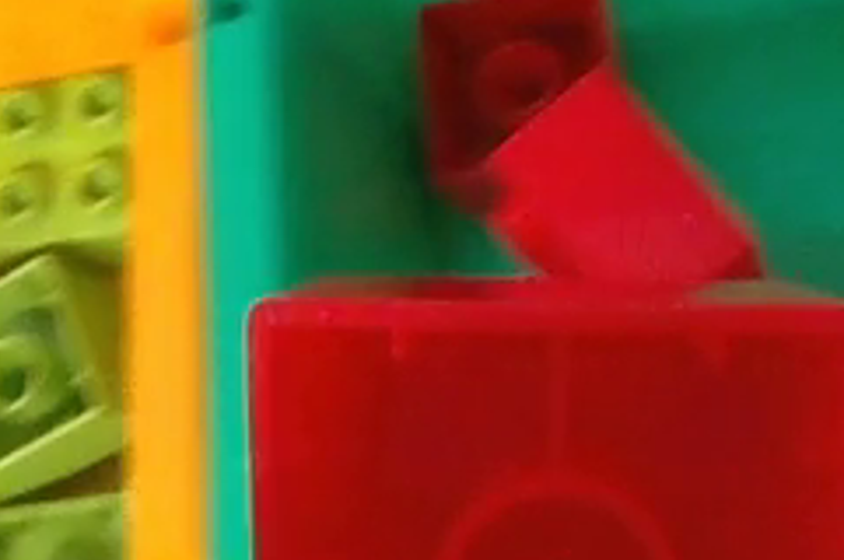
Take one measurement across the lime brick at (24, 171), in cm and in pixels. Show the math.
True size: about 3.0 cm
Edges: (20, 90), (29, 254)
Apparent size = sqrt((29 - 20)^2 + (254 - 90)^2) = 164 px
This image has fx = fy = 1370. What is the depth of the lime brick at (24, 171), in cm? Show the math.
Distance from the camera = focal length * true size / apparent size = 1370 * 3.0 / 164 = 25.1 cm
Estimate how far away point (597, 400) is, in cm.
6.4
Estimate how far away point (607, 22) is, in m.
0.22
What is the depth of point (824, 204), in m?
0.23
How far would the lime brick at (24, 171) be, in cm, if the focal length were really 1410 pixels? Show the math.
Distance from the camera = focal length * true size / apparent size = 1410 * 3.0 / 164 = 25.8 cm
